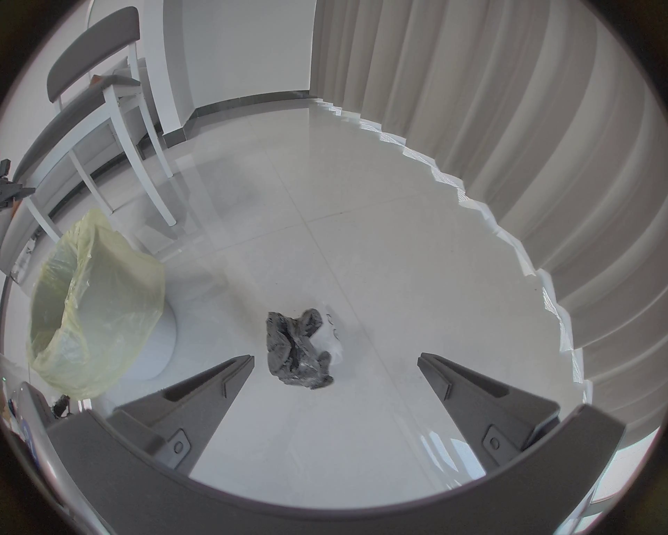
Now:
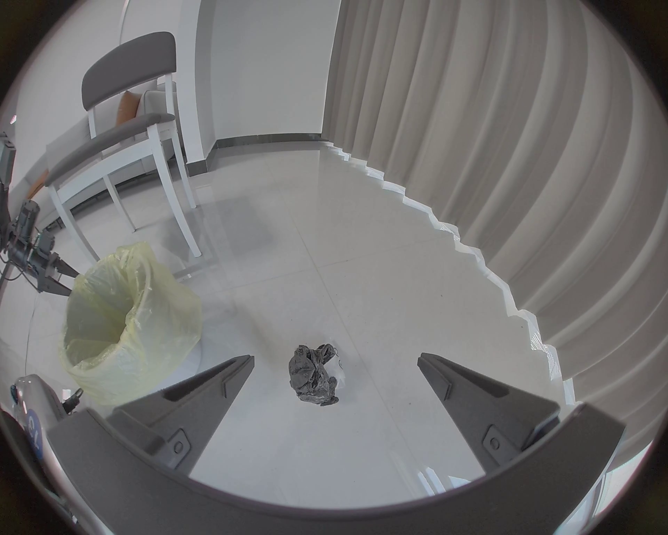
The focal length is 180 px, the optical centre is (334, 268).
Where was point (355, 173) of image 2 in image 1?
[349, 126]
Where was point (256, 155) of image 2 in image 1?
[238, 117]
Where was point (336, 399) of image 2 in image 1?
[331, 380]
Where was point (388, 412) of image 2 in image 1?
[394, 387]
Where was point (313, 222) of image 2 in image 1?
[300, 176]
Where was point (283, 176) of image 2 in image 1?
[267, 134]
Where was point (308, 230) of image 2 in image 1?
[295, 184]
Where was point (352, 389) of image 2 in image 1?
[352, 364]
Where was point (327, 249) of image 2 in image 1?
[317, 202]
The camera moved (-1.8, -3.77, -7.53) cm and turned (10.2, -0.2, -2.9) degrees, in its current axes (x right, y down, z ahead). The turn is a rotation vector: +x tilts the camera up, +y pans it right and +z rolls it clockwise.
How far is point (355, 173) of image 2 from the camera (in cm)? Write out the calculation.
Same point in image 1: (349, 126)
Lens distortion: too large to triangulate
Depth ≈ 123.0 cm
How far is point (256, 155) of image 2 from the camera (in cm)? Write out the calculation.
Same point in image 1: (238, 117)
Lens distortion: too large to triangulate
Depth ≈ 133.4 cm
